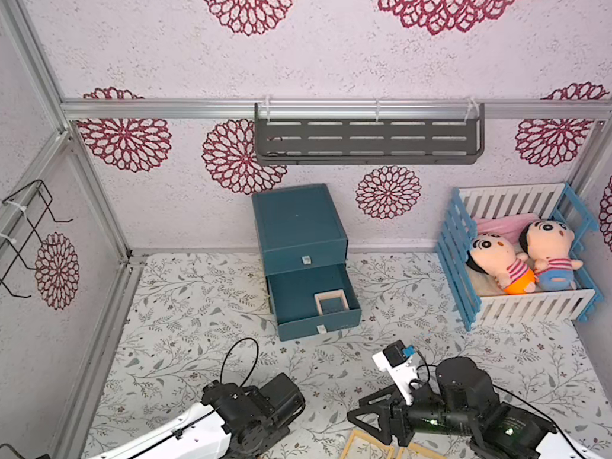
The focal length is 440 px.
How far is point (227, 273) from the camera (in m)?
1.194
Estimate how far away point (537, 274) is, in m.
1.054
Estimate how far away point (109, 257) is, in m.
1.241
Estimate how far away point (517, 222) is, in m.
1.143
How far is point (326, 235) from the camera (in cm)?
95.8
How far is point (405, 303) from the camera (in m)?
1.129
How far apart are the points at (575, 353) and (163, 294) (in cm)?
102.1
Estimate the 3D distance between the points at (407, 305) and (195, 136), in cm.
65.5
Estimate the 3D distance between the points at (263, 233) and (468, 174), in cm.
55.3
